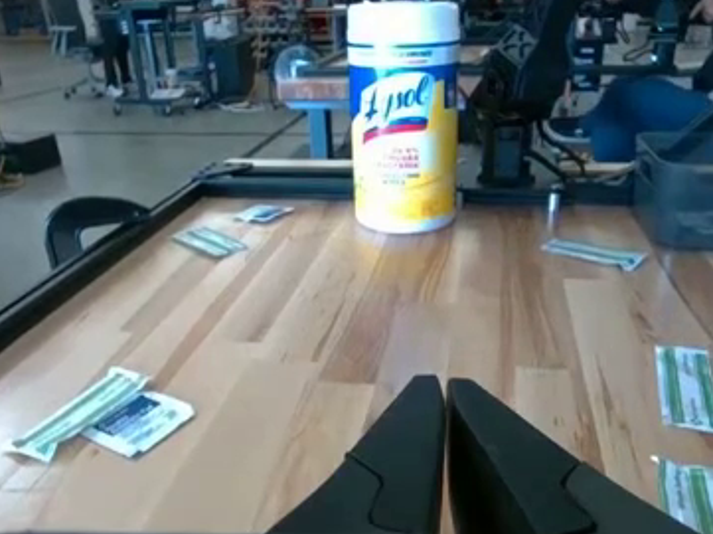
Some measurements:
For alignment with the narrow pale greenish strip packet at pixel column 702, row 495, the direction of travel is right.
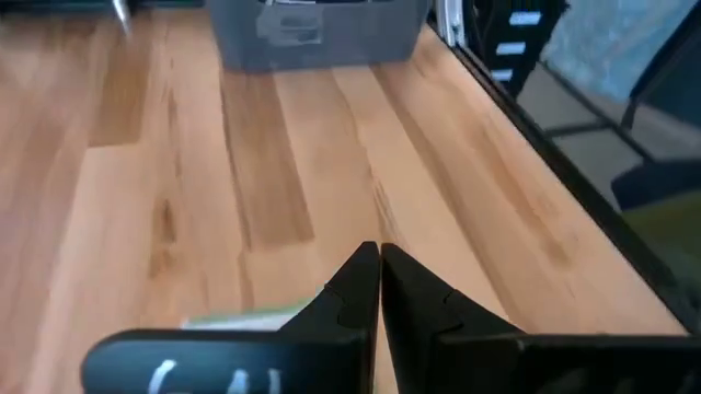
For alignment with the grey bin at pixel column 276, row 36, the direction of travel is left.
